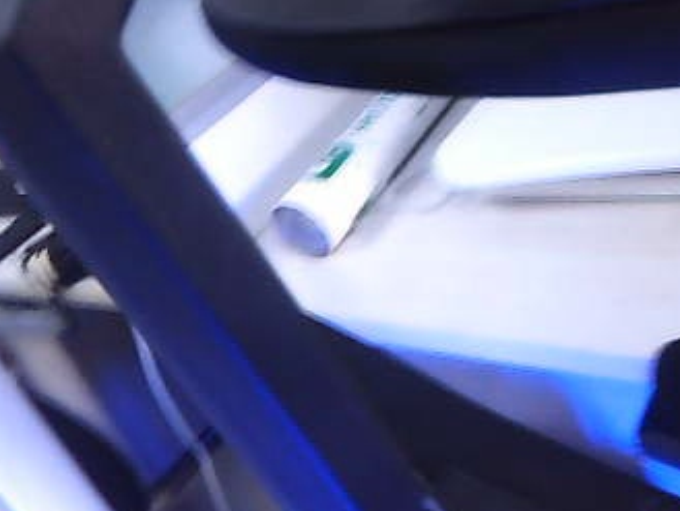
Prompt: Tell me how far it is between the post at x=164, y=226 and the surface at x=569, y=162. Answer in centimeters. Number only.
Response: 70.1

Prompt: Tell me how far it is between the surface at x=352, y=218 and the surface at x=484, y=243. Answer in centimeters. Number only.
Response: 15.6

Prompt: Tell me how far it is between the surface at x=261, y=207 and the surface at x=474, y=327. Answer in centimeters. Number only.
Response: 34.5

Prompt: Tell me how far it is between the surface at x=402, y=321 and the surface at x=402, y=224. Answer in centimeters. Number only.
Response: 16.1

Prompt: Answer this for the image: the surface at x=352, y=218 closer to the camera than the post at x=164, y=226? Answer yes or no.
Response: no

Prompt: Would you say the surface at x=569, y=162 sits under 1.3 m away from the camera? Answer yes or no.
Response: yes

